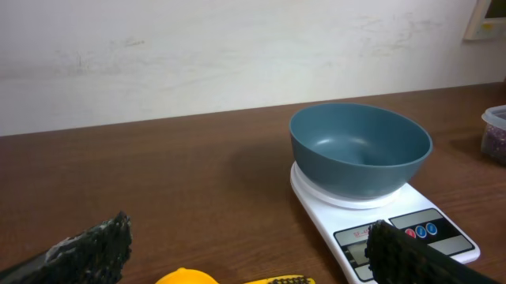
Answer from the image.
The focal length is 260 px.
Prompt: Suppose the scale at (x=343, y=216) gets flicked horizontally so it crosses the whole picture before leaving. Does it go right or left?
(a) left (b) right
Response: (a) left

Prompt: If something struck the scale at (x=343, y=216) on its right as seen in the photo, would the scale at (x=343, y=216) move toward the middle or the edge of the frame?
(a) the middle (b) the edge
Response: (a) the middle

